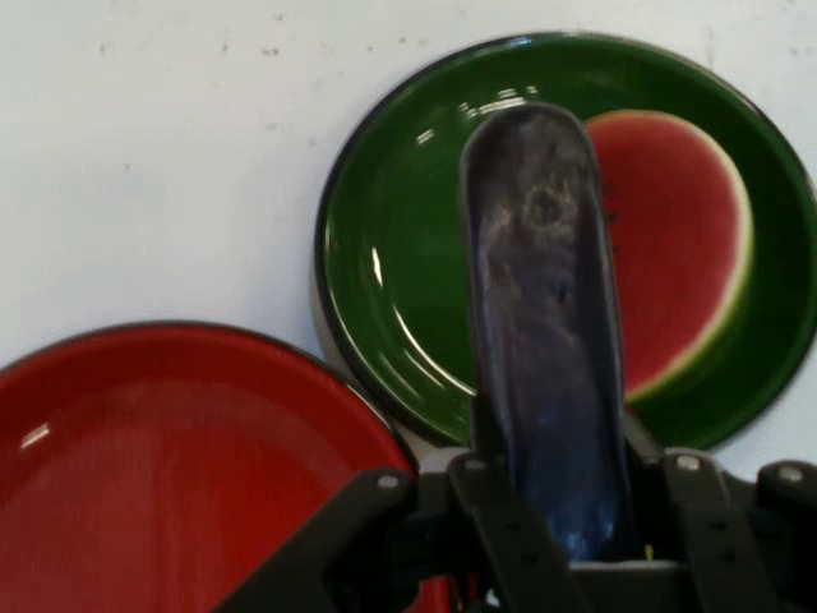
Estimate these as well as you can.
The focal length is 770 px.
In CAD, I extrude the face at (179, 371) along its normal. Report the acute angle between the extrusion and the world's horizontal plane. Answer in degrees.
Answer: 43
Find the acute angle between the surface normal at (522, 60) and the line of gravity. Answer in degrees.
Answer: 47
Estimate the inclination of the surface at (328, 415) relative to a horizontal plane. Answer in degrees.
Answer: 49
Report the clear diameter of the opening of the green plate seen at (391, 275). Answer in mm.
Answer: 207
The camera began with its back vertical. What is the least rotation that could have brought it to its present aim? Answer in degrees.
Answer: 67
